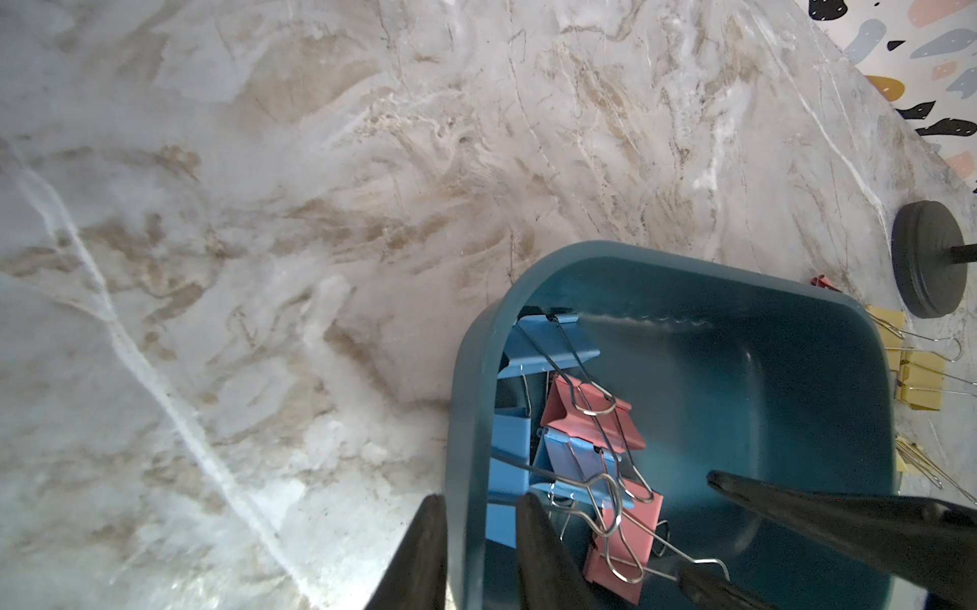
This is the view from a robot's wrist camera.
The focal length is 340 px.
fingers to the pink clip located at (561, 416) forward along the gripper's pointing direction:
2.5 inches
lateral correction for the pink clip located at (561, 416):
right
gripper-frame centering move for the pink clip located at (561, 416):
right: 1.5 inches, down: 1.1 inches
